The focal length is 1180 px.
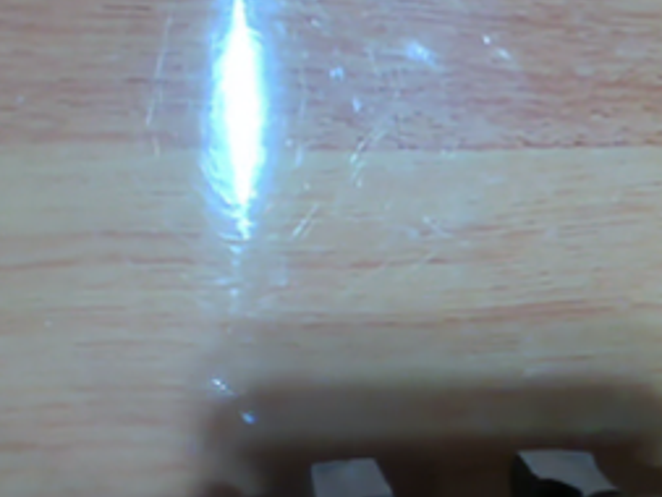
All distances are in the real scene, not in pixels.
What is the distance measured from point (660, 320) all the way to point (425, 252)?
0.050 meters

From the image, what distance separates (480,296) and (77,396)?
0.086 m

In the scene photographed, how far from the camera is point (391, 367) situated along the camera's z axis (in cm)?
24.6

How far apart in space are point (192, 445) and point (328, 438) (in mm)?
28

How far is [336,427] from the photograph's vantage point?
245mm

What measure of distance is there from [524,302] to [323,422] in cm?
4.8

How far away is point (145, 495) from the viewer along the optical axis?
0.797 ft

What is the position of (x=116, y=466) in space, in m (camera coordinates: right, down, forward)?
(-0.044, 0.045, 0.242)

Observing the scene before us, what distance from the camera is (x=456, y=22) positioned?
0.246 m

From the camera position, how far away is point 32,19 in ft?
0.792

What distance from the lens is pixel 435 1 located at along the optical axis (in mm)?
246

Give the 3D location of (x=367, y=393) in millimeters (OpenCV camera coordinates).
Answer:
(7, 30, 246)

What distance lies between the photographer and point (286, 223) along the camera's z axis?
0.245 metres

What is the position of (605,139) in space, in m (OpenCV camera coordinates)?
(0.056, -0.022, 0.248)

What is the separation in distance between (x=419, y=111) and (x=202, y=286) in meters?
0.058

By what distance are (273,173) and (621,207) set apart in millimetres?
72

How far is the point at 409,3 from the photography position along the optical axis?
0.246m

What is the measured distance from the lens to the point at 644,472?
0.817 ft
